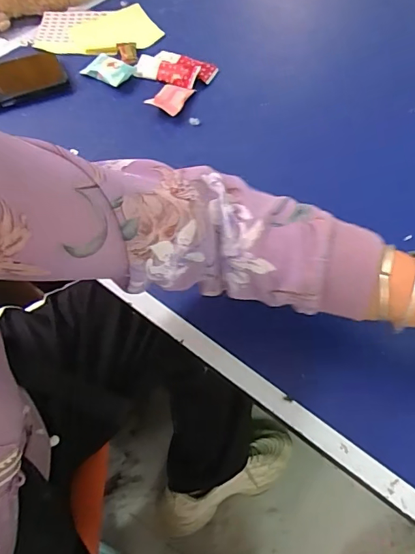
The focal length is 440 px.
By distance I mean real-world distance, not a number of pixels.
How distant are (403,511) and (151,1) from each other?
75.6 centimetres

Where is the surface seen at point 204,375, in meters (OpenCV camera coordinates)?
(0.001, 0.139, 0.649)

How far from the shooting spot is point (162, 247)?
0.996 ft

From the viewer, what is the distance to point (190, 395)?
0.675 m

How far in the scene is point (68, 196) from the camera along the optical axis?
10.41 inches

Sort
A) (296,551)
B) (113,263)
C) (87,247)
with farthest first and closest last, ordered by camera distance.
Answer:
(296,551), (113,263), (87,247)

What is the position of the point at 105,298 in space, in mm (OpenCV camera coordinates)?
(-139, 26, 647)

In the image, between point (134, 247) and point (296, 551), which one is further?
point (296, 551)

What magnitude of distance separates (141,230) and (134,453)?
71.0 centimetres

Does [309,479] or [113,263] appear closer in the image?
[113,263]

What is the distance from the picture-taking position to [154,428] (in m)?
0.904

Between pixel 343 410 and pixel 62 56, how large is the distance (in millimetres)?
581

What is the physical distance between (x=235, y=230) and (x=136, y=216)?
83 millimetres

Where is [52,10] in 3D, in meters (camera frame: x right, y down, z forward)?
(-0.234, -0.412, 0.673)

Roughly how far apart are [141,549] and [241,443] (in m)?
0.276

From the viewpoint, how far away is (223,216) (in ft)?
1.094

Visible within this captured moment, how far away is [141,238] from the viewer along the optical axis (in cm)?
29.0

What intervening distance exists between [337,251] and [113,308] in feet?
1.346

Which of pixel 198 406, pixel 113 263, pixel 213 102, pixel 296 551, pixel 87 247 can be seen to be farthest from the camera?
pixel 296 551

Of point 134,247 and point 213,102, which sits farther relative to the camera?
point 213,102

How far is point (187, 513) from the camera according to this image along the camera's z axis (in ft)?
2.505

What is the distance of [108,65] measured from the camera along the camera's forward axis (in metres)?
0.588

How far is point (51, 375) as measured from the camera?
1.766ft
